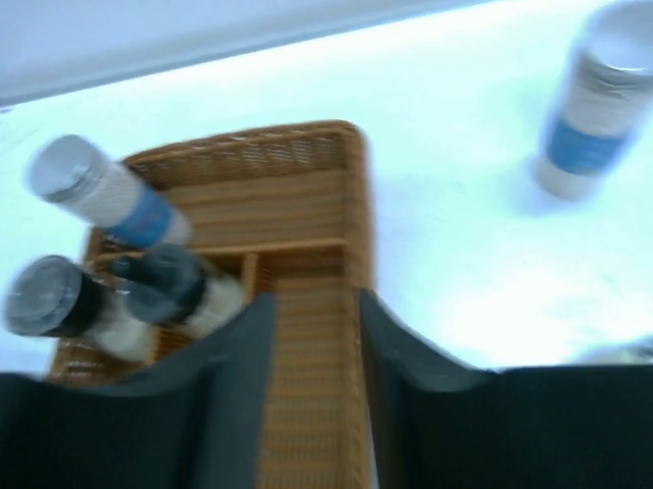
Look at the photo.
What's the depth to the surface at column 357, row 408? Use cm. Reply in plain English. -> Its depth is about 28 cm.
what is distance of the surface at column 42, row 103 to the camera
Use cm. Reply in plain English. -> Looks like 64 cm.
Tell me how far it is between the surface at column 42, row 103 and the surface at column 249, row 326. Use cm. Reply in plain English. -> roughly 72 cm
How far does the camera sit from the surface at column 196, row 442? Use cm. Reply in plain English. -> I'd estimate 8 cm.
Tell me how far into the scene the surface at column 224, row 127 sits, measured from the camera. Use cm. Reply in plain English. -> That's 50 cm.
